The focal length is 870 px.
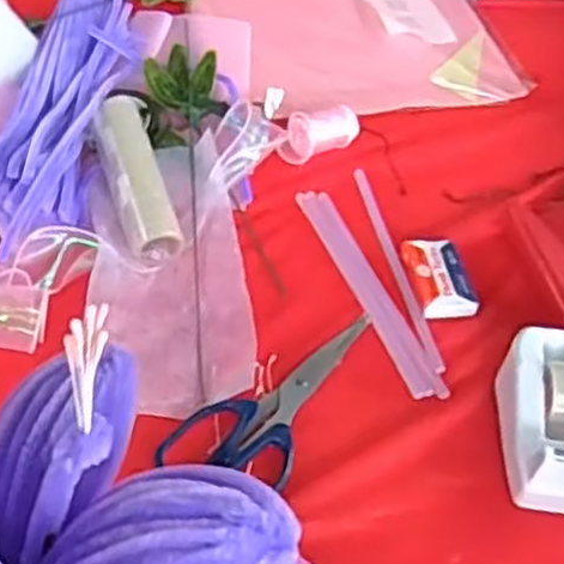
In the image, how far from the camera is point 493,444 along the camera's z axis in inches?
21.37

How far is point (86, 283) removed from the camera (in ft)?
1.837

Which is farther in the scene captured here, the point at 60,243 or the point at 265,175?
the point at 265,175

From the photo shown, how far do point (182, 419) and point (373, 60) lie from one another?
1.349ft

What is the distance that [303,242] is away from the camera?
635 millimetres

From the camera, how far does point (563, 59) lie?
81.0cm

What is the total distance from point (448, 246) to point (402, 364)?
102 millimetres

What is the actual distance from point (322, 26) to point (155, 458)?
476 mm

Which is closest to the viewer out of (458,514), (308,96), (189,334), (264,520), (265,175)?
(264,520)

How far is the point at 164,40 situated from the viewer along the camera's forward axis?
0.750 metres

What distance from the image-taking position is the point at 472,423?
0.550 metres

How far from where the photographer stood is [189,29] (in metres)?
0.773

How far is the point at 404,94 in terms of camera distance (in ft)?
2.502

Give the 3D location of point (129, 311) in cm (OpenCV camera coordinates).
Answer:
(-10.1, 2.0, 57.2)

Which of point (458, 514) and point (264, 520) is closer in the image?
point (264, 520)

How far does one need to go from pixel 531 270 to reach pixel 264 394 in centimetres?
21.6

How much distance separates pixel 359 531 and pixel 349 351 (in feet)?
0.407

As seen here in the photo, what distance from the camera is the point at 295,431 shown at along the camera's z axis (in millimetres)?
527

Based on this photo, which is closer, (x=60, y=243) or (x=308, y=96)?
(x=60, y=243)

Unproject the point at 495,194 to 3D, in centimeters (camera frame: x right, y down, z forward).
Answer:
(15.9, -6.6, 68.1)

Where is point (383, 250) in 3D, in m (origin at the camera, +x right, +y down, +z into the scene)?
(0.072, -0.023, 0.638)

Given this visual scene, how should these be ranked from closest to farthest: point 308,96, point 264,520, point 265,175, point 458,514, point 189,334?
point 264,520
point 458,514
point 189,334
point 265,175
point 308,96

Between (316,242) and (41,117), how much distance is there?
222mm
